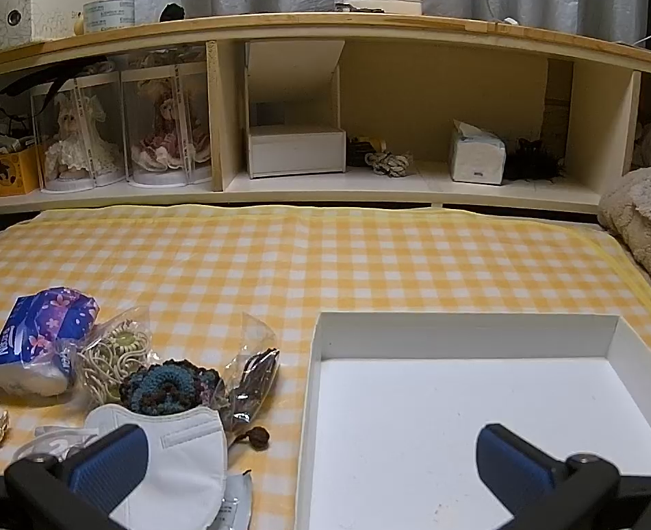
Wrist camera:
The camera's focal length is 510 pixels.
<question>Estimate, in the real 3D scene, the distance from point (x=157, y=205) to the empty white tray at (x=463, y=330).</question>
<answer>57.9 cm</answer>
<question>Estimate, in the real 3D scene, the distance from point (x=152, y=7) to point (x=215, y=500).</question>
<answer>104.1 cm</answer>
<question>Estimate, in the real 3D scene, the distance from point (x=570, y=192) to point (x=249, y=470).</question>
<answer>78.3 cm</answer>
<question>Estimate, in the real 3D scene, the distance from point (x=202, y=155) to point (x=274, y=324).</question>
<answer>45.9 cm</answer>
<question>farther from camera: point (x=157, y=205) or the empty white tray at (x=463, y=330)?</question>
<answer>point (x=157, y=205)</answer>
